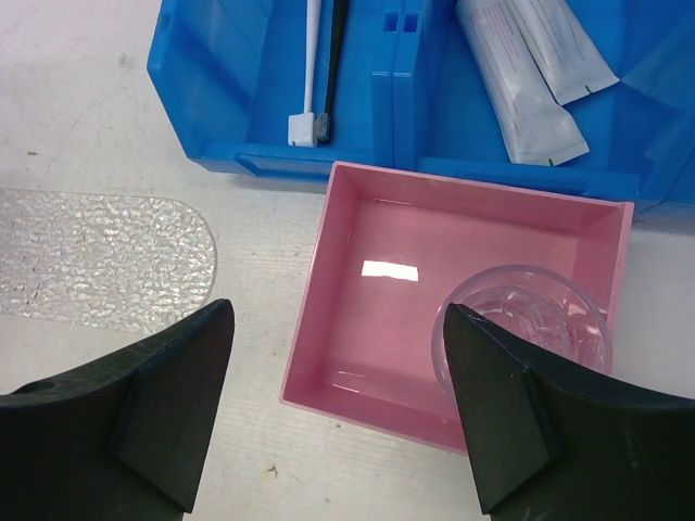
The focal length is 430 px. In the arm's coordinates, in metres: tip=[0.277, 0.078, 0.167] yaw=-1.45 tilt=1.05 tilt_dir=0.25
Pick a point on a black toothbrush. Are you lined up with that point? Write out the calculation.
Black toothbrush: pixel (324, 122)
Spot straight below the gripper: (393, 322)
Offset right in the picture ≈ -0.048 m
Offset up in the picture ≈ 0.152 m
Picture right, in the arm's axes = (cos(yaw), sin(yaw)) = (cos(-1.45), sin(-1.45)) = (0.121, -0.993)
Picture up, in the arm's axes = (-sin(yaw), cos(yaw)) = (0.993, 0.121)
Move = offset right · picture right + offset up · picture up = -0.048 · (0.121, -0.993) + 0.152 · (0.993, 0.121) = (0.145, 0.066) m
New position = tip + move = (0.277, 0.078) + (0.145, 0.066) = (0.422, 0.144) m
Distance to move = √(0.145² + 0.066²) = 0.159 m
Lined up (within 0.02 m)? 0.159 ≥ 0.02, so no
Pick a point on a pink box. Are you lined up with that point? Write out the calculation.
Pink box: pixel (404, 236)
Spot straight below the gripper: (393, 322)
Offset right in the picture ≈ 0.010 m
Offset up in the picture ≈ 0.062 m
Picture right, in the arm's axes = (cos(yaw), sin(yaw)) = (cos(-1.45), sin(-1.45)) = (0.121, -0.993)
Picture up, in the arm's axes = (-sin(yaw), cos(yaw)) = (0.993, 0.121)
Move = offset right · picture right + offset up · picture up = 0.010 · (0.121, -0.993) + 0.062 · (0.993, 0.121) = (0.063, -0.002) m
New position = tip + move = (0.277, 0.078) + (0.063, -0.002) = (0.340, 0.076) m
Distance to move = √(0.063² + (-0.002)²) = 0.063 m
Lined up (within 0.02 m)? 0.063 ≥ 0.02, so no
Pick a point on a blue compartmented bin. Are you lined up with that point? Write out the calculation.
Blue compartmented bin: pixel (225, 65)
Spot straight below the gripper: (393, 322)
Offset right in the picture ≈ -0.115 m
Offset up in the picture ≈ 0.188 m
Picture right, in the arm's axes = (cos(yaw), sin(yaw)) = (cos(-1.45), sin(-1.45)) = (0.121, -0.993)
Picture up, in the arm's axes = (-sin(yaw), cos(yaw)) = (0.993, 0.121)
Move = offset right · picture right + offset up · picture up = -0.115 · (0.121, -0.993) + 0.188 · (0.993, 0.121) = (0.173, 0.137) m
New position = tip + move = (0.277, 0.078) + (0.173, 0.137) = (0.450, 0.215) m
Distance to move = √(0.173² + 0.137²) = 0.221 m
Lined up (within 0.02 m)? 0.221 ≥ 0.02, so no
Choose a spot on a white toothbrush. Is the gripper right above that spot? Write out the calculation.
White toothbrush: pixel (302, 127)
Spot straight below the gripper: (393, 322)
Offset right in the picture ≈ -0.065 m
Offset up in the picture ≈ 0.148 m
Picture right, in the arm's axes = (cos(yaw), sin(yaw)) = (cos(-1.45), sin(-1.45)) = (0.121, -0.993)
Picture up, in the arm's axes = (-sin(yaw), cos(yaw)) = (0.993, 0.121)
Move = offset right · picture right + offset up · picture up = -0.065 · (0.121, -0.993) + 0.148 · (0.993, 0.121) = (0.139, 0.082) m
New position = tip + move = (0.277, 0.078) + (0.139, 0.082) = (0.416, 0.160) m
Distance to move = √(0.139² + 0.082²) = 0.161 m
Lined up (within 0.02 m)? 0.161 ≥ 0.02, so no
